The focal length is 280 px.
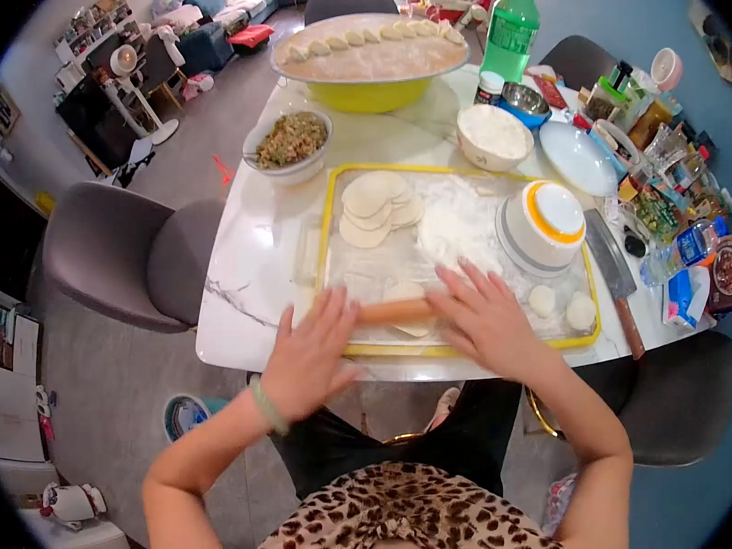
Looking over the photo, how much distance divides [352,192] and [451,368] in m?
0.29

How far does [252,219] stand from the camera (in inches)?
17.38

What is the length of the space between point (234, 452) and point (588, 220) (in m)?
0.67

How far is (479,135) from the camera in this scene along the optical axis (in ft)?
1.28

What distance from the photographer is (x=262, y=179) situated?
0.46m

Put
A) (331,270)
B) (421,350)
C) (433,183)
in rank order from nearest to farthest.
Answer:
(421,350) → (331,270) → (433,183)

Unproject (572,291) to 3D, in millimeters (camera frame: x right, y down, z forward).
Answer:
(314, 26, 344)

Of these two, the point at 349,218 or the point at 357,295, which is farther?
the point at 349,218

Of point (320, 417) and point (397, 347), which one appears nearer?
point (397, 347)

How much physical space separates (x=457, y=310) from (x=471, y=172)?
25.4cm

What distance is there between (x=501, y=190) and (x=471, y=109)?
0.16 metres

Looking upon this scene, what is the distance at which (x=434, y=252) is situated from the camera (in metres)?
0.38

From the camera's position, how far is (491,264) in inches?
14.46

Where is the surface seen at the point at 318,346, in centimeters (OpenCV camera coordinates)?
(-5.4, 8.2, 31.2)

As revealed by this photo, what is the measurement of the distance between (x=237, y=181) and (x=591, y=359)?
0.69m

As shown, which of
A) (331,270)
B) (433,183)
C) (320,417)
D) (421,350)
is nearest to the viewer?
(421,350)

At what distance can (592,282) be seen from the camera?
0.35m

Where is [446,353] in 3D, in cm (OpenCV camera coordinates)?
(10.1, 10.0, 33.5)

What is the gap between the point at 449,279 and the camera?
12.57 inches

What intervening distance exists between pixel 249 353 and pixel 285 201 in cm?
25.0

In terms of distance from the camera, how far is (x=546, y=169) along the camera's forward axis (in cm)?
42.7

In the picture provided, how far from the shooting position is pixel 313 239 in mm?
411

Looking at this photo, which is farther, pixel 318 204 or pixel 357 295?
pixel 318 204
